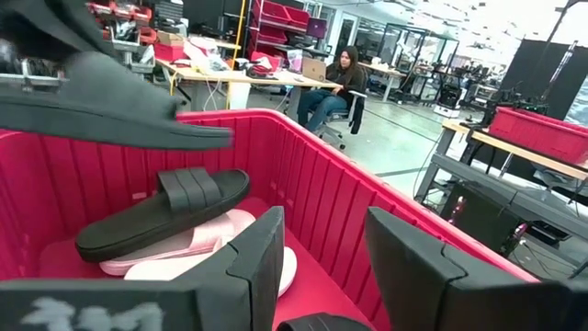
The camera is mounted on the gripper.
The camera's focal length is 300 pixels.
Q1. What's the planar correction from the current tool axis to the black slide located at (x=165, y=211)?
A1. 209 millimetres to the left and 167 millimetres down

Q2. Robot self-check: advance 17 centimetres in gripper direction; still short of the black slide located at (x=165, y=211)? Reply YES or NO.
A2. YES

